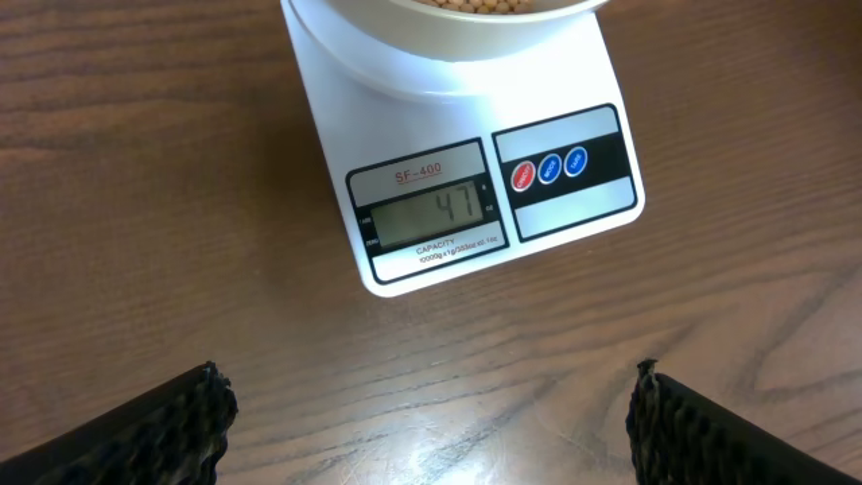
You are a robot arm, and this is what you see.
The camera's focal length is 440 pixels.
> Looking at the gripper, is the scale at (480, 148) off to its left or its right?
Right
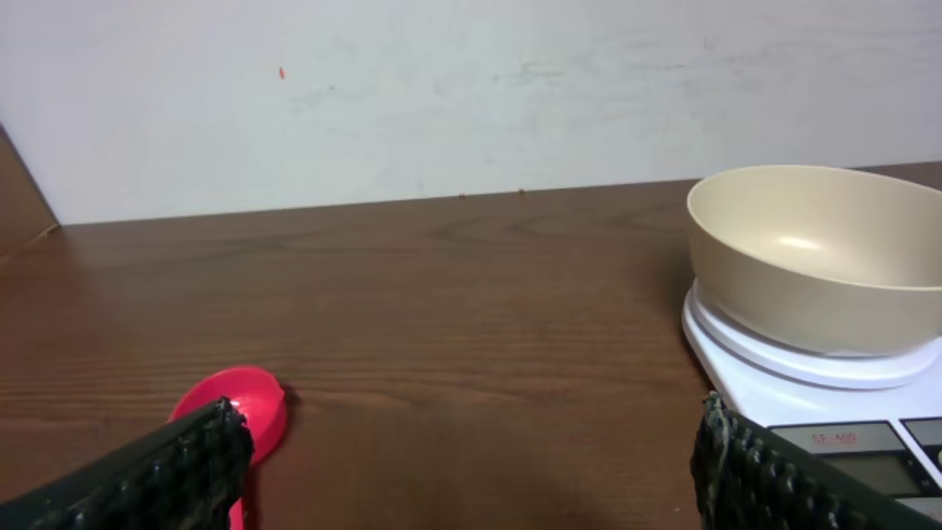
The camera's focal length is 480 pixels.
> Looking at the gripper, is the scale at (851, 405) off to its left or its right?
Right
